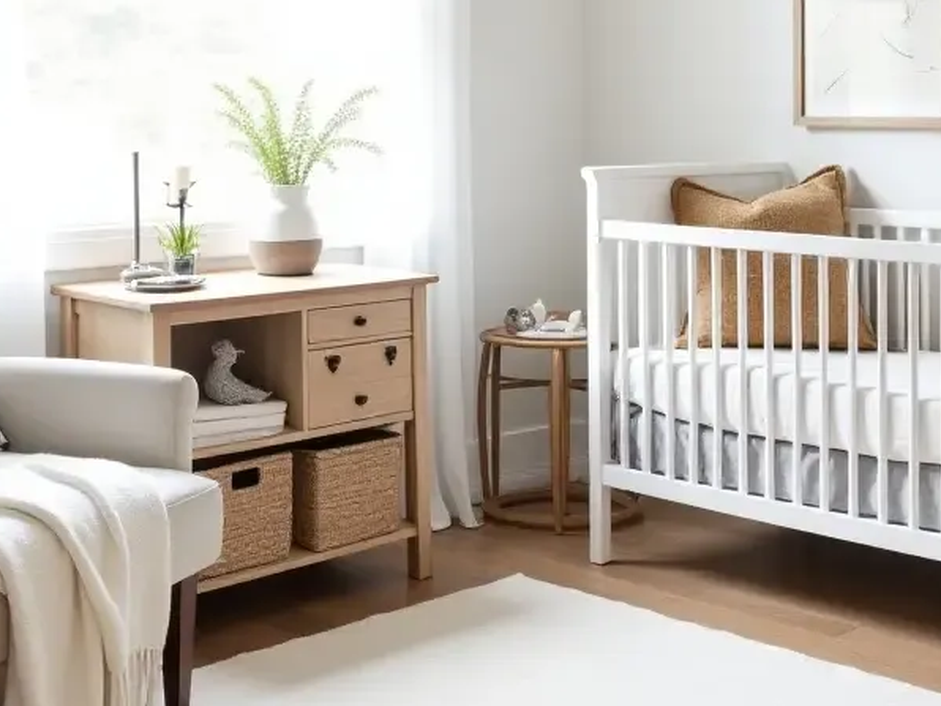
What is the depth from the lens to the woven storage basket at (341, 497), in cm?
341.0
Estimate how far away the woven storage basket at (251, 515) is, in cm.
325.0
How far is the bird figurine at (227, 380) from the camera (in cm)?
331.4
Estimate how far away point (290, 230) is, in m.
3.49
